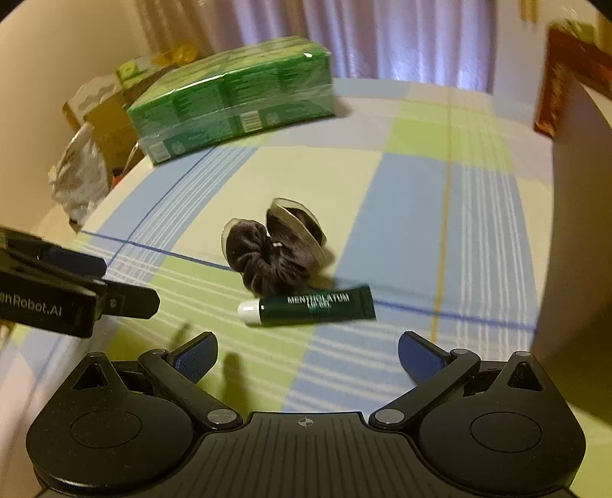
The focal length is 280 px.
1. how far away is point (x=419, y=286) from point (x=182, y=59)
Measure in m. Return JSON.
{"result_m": 1.474}
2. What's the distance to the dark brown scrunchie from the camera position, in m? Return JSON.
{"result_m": 0.171}
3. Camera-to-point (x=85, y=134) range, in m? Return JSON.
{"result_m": 0.702}
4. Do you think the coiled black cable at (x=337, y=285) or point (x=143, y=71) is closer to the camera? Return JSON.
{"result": null}
